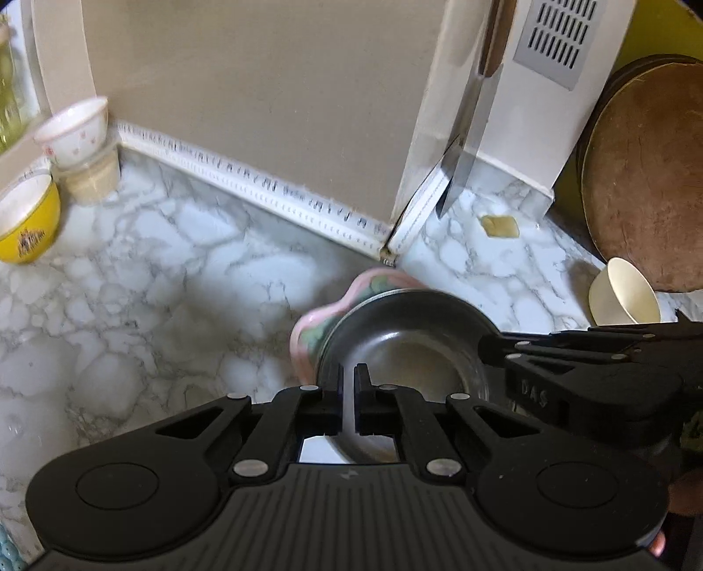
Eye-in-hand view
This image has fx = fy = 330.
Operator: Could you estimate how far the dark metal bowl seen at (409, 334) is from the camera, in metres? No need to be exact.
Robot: The camera is 0.20 m from the dark metal bowl seen at (409, 334).
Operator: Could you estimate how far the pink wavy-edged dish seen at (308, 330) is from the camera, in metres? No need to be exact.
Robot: The camera is 0.20 m from the pink wavy-edged dish seen at (308, 330).
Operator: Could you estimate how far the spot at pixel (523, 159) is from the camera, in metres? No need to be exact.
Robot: The camera is 0.37 m from the spot at pixel (523, 159).
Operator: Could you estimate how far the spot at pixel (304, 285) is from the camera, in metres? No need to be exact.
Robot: The camera is 0.31 m from the spot at pixel (304, 285).
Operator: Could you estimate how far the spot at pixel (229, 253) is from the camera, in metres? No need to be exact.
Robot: The camera is 0.32 m from the spot at pixel (229, 253).
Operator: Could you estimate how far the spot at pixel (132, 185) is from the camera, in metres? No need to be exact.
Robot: The camera is 0.37 m from the spot at pixel (132, 185).
